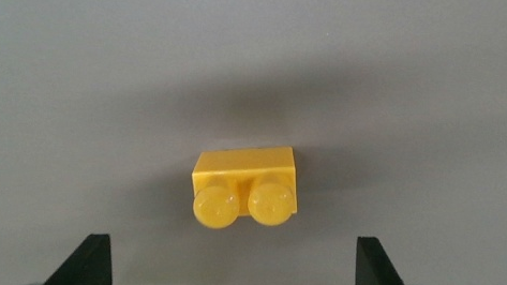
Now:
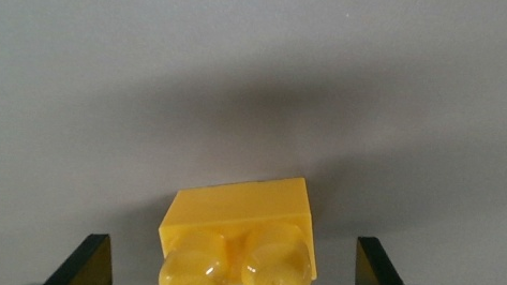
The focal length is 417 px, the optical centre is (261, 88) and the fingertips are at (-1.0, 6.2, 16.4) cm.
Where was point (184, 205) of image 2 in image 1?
[207, 160]
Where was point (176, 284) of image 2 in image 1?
[205, 207]
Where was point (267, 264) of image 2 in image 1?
[265, 197]
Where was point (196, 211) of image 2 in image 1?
[215, 164]
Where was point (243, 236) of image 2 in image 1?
[248, 181]
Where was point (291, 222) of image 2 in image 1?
[281, 173]
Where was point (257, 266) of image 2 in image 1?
[258, 199]
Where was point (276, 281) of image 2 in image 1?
[270, 208]
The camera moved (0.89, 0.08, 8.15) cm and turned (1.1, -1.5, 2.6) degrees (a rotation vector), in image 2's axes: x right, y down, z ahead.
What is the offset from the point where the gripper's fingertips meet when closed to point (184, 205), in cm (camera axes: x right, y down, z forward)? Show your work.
Same point in image 1: (207, 160)
Lens distortion: small
Corrected for the turn = (207, 160) rotated by (-1.1, 1.5, -2.6) degrees = (221, 170)
Shift in x = 221 - 184 = 37 px
Pixels from centre = 221 - 261 = -40 px
Depth = (focal length * move right - pixels from centre * move ahead) / shift = (417 * 0.89 - (-40) * 8.15) / 37 = (371.13 - (-326)) / 37 = 697.13 / 37 = 18.8 cm
Right of the camera = (x - centre x) * depth / focal length = (184 - 261) * 18.8 / 417 = -3.5 cm
Down from the camera = (y - centre y) * depth / focal length = (205 - 88) * 18.8 / 417 = 5.3 cm
Offset = (right, down, depth) - fingertips = (-3.5, 5.3, 18.8) - (-1.0, 6.2, 16.4) = (-2.5, -0.9, 2.4) cm
Would the fingertips close on that exact spot? no
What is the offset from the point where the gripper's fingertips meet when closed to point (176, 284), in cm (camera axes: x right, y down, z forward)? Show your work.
Same point in image 1: (205, 207)
Lens distortion: small
Corrected for the turn = (205, 207) rotated by (-1.1, 1.5, -2.6) degrees = (221, 218)
Shift in y = 218 - 284 = -66 px
Pixels from centre = 218 - 88 = 130 px
Depth = (focal length * move down - pixels from centre * move ahead) / shift = (417 * 0.08 - 130 * 8.15) / (-66) = (33.36 - 1059.5) / (-66) = -1026.14 / (-66) = 15.5 cm
Right of the camera = (x - centre x) * depth / focal length = (176 - 261) * 15.5 / 417 = -3.2 cm
Down from the camera = (y - centre y) * depth / focal length = (284 - 88) * 15.5 / 417 = 7.3 cm
Offset = (right, down, depth) - fingertips = (-3.2, 7.3, 15.5) - (-1.0, 6.2, 16.4) = (-2.2, 1.1, -0.9) cm
Would the fingertips close on that exact spot? maybe
